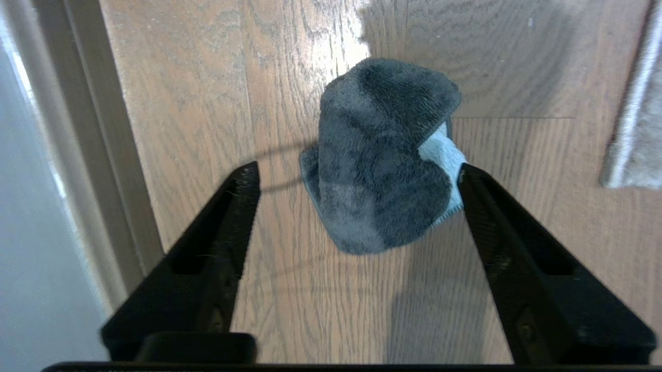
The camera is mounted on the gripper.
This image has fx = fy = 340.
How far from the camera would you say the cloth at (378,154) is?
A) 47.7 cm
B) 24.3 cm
B
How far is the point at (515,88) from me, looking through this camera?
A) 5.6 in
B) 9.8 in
B
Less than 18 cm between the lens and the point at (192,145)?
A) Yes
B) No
B
